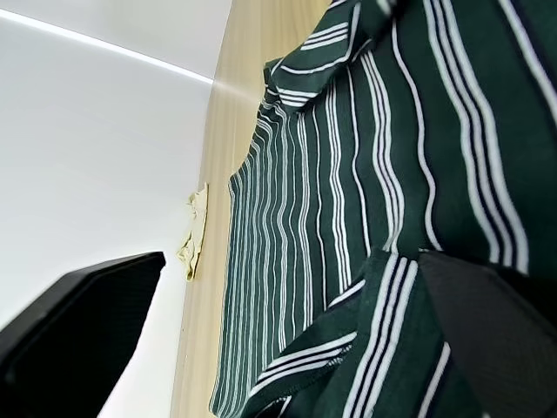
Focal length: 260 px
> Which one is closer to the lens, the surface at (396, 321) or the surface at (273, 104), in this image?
surface at (396, 321)
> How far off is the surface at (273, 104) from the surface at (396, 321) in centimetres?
25.8
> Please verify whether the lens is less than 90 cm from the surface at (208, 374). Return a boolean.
True
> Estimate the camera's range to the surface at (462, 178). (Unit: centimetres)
10.2
